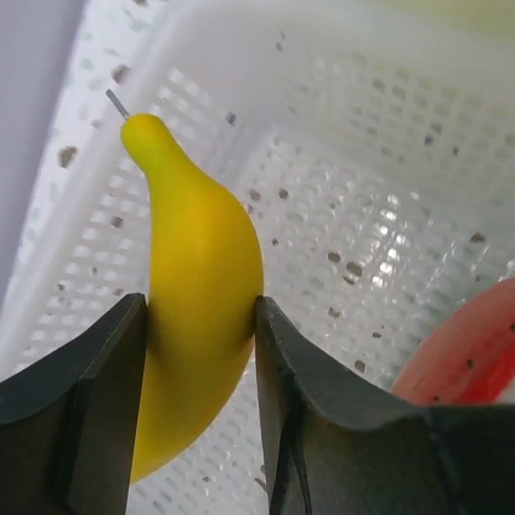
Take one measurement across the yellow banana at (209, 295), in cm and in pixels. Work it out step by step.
True size ≈ 3.3 cm
Edge pixels: (148, 297), (261, 294)
Apparent size = √((261 - 148)² + (297 - 294)²) = 113 px
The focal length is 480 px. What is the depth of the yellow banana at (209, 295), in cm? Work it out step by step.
Depth = focal length × true size / apparent size = 480 × 3.3 / 113 = 14.0 cm
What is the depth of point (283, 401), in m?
0.080
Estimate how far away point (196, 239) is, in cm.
12.8
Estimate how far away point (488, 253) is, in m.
0.259
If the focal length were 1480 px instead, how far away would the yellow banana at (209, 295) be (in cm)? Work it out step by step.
Depth = focal length × true size / apparent size = 1480 × 3.3 / 113 = 43.2 cm
